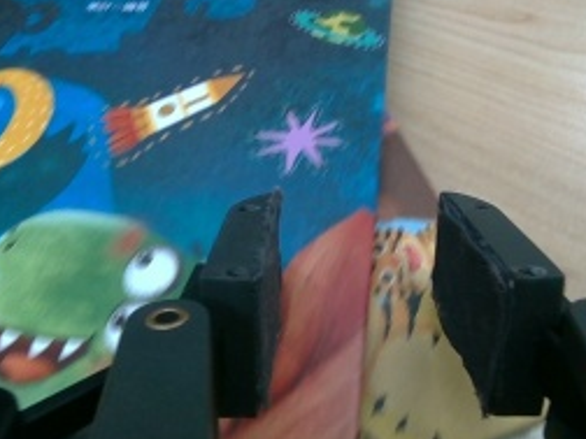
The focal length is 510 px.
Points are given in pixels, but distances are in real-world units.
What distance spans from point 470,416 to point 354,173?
0.061 m

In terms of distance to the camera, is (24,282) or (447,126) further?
(447,126)

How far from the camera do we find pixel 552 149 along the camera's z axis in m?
0.156

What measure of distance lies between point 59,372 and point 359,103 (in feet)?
0.319

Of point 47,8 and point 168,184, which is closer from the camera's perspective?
point 168,184

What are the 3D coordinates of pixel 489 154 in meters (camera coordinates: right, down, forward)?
(0.063, -0.021, 0.158)

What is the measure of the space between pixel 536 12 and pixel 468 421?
0.161 metres

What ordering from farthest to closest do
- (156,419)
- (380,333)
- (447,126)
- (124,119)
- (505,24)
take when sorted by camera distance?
(505,24), (447,126), (124,119), (380,333), (156,419)

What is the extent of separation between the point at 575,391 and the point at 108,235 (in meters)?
0.104

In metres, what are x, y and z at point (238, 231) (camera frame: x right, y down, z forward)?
(-0.009, 0.002, 0.084)

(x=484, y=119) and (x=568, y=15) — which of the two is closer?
(x=484, y=119)

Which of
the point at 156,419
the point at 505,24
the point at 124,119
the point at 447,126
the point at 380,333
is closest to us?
the point at 156,419

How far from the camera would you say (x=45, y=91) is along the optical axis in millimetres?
157

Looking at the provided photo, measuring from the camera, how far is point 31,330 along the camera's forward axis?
115mm

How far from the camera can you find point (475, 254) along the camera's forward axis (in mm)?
78

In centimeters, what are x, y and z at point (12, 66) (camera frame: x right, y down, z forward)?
(-9.1, -5.0, 16.6)

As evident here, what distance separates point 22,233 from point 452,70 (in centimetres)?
14.7

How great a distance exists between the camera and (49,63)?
0.538 feet

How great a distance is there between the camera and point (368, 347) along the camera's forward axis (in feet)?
0.364

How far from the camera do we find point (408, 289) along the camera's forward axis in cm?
11.7

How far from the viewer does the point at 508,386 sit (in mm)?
74

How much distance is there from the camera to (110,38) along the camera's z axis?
0.549 feet

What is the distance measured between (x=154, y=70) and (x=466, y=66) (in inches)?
4.28
